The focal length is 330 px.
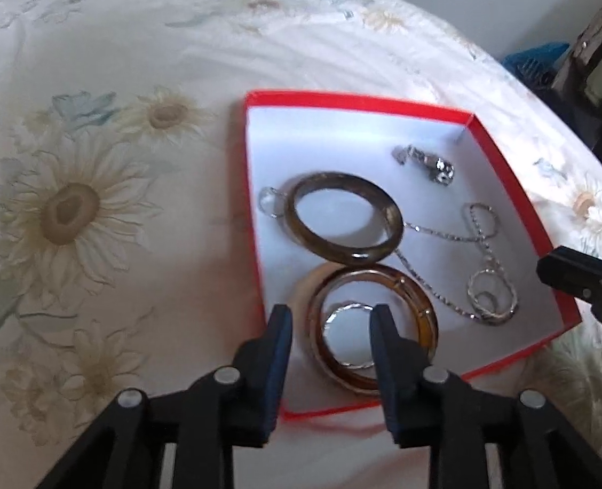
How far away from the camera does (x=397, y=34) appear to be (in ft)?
1.172

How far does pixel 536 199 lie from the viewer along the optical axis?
0.871 feet

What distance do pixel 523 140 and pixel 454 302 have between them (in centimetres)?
23.9

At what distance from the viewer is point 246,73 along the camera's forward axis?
0.272 m

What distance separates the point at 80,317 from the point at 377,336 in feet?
0.524

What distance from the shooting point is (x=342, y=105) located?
9.26 inches

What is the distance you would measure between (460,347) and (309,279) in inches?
4.11

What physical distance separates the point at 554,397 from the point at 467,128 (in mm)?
242

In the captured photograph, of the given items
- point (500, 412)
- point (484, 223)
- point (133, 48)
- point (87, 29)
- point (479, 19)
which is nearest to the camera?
point (500, 412)

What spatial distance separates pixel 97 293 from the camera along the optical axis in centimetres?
16.2

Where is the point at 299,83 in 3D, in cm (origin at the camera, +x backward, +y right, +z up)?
(-27.7, -0.4, 14.9)

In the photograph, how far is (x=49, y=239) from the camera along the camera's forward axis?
17.0cm

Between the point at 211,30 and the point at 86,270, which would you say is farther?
the point at 211,30

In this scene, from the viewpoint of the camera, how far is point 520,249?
8.53 inches

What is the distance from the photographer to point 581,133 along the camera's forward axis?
865 millimetres

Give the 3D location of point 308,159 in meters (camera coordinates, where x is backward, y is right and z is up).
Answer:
(-0.237, 0.005, 0.063)

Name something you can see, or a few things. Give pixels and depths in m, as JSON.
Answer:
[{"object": "bed", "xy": [96, 109], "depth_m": 0.214}, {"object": "red box", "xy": [503, 175], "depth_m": 0.231}]

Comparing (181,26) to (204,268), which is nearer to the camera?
(204,268)
